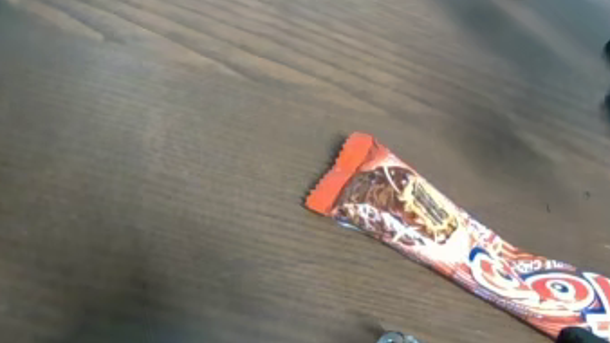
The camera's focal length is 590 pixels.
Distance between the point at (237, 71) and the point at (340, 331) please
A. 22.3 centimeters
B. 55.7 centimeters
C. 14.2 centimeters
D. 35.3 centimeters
C
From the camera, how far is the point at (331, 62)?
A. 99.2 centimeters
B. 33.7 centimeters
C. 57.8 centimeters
B
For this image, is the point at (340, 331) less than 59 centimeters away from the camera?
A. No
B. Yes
B
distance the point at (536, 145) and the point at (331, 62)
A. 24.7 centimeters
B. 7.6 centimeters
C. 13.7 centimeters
C
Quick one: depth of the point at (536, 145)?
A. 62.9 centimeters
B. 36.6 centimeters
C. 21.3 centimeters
B
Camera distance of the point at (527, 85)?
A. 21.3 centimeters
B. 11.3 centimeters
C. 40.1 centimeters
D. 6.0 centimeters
C
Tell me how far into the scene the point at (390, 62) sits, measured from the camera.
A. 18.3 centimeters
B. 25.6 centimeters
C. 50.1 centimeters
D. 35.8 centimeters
D
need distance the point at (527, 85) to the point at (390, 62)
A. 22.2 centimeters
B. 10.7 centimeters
B
